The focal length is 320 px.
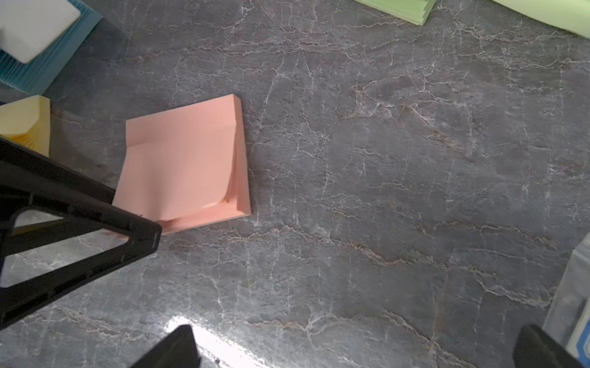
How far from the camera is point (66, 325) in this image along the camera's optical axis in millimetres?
248

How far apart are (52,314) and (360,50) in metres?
0.263

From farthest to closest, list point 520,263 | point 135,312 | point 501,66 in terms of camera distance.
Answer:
point 135,312 > point 501,66 > point 520,263

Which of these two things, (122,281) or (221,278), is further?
(122,281)

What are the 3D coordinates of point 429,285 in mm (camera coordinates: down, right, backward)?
(53, 77, -177)

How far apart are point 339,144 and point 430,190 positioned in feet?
0.210

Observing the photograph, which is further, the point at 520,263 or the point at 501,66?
the point at 501,66

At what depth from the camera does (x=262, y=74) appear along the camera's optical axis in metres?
0.241

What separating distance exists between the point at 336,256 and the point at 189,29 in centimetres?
20.3

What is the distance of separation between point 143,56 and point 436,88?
22.9 centimetres

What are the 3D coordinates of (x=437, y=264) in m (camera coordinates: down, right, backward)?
(0.043, 0.082, -0.178)

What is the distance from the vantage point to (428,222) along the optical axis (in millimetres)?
183

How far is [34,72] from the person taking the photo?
282mm

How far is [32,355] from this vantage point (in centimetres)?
25.1

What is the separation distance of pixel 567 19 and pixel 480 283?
0.536 ft

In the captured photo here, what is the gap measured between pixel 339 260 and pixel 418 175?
0.069 metres

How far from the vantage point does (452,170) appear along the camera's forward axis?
184 millimetres

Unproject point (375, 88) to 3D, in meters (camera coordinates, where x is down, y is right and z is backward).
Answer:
(-0.061, 0.055, -0.211)

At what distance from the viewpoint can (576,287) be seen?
0.150 meters

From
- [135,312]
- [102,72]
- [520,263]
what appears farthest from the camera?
[102,72]

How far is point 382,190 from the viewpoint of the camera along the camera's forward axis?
19.6cm

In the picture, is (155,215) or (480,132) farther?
(155,215)

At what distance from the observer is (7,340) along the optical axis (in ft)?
0.850
